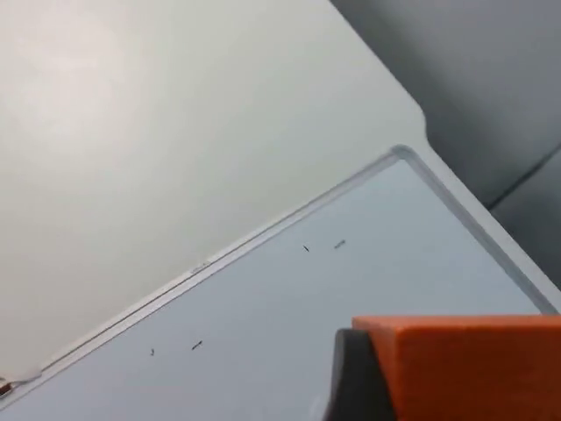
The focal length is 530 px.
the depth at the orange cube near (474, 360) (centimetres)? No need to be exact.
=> The camera is 9cm from the orange cube near (474, 360).
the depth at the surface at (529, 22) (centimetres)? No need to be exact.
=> The camera is 57cm from the surface at (529, 22).
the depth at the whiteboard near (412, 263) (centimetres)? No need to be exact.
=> The camera is 58cm from the whiteboard near (412, 263).
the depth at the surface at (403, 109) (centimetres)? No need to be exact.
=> The camera is 67cm from the surface at (403, 109).
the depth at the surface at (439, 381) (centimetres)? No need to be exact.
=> The camera is 9cm from the surface at (439, 381).
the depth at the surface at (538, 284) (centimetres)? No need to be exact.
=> The camera is 60cm from the surface at (538, 284).
